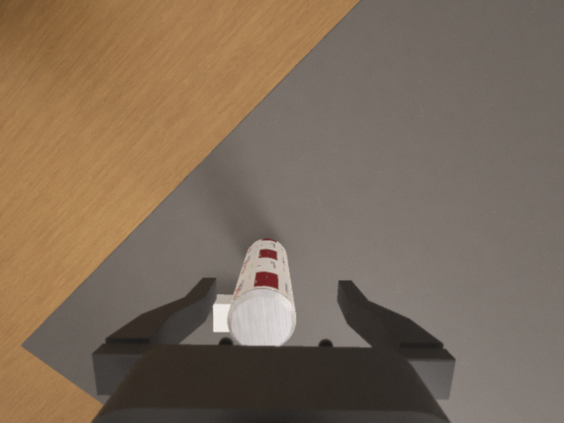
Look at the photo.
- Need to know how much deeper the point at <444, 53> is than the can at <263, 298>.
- 3.9 in
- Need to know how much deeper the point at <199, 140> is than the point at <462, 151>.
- 31.3 in
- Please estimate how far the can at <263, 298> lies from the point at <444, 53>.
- 13.2 in
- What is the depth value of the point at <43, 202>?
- 43.5 in
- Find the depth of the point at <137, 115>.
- 41.3 in
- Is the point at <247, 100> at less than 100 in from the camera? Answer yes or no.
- Yes
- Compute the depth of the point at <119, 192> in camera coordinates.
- 43.7 in
